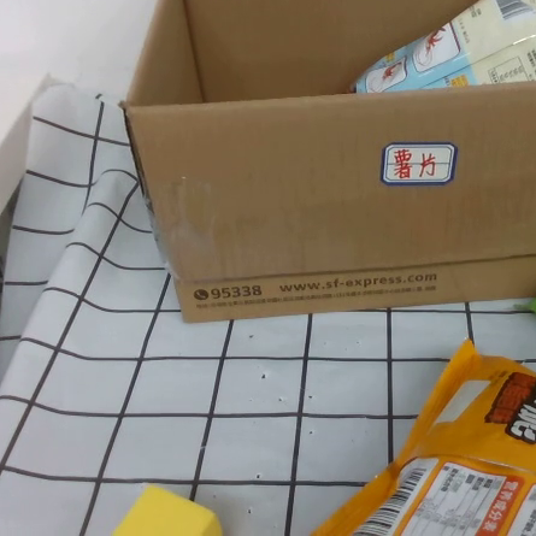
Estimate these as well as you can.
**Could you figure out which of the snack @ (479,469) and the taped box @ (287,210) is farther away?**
taped box

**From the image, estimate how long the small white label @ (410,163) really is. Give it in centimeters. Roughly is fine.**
4

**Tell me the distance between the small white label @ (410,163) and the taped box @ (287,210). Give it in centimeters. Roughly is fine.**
7

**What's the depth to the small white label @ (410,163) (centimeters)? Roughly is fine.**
38

